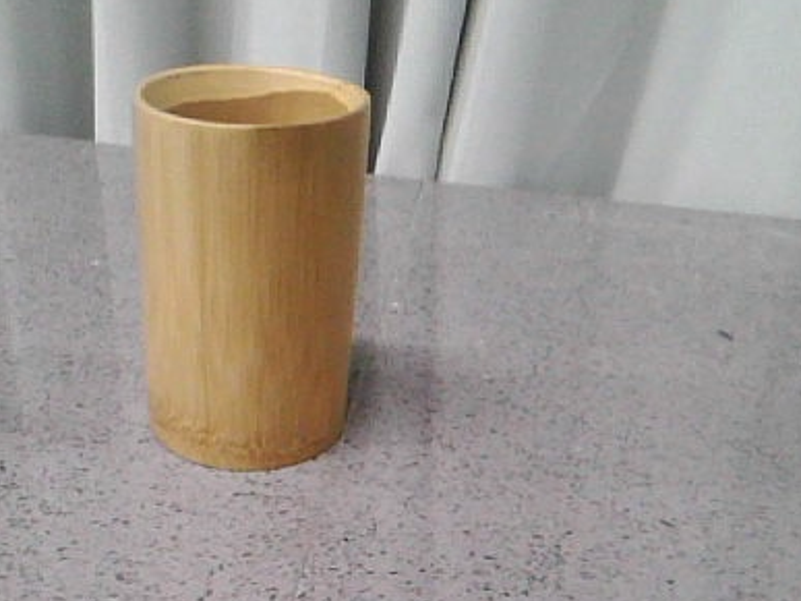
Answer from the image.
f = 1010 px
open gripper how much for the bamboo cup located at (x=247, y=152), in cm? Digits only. 7.6
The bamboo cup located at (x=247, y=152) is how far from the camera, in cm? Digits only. 30.8
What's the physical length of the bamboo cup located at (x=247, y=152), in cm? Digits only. 14.6
